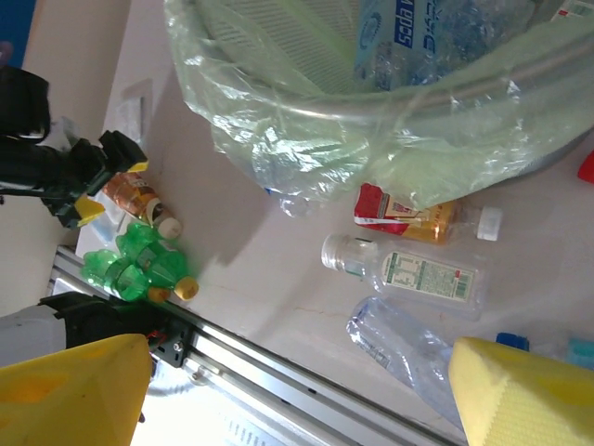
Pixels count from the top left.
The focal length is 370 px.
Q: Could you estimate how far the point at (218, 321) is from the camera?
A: 515 mm
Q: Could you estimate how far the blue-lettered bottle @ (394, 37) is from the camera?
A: 274 mm
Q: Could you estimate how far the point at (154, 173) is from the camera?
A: 617 mm
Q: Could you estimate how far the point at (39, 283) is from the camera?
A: 737 mm
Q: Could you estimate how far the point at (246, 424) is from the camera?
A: 477 mm
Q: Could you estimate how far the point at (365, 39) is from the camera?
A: 296 mm
